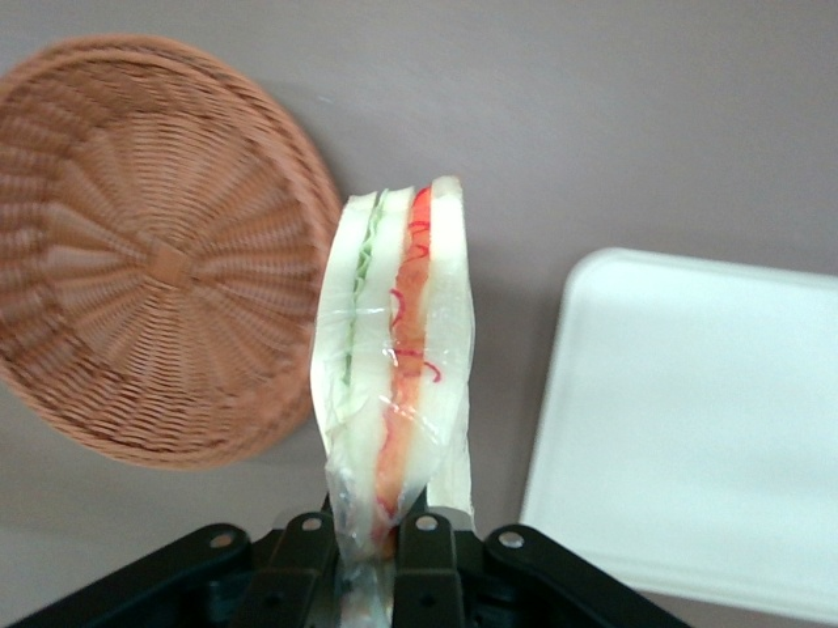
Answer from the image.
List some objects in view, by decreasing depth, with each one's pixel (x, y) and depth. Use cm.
- white plastic tray: [686, 445]; 38.7 cm
- brown wicker basket: [166, 226]; 37.1 cm

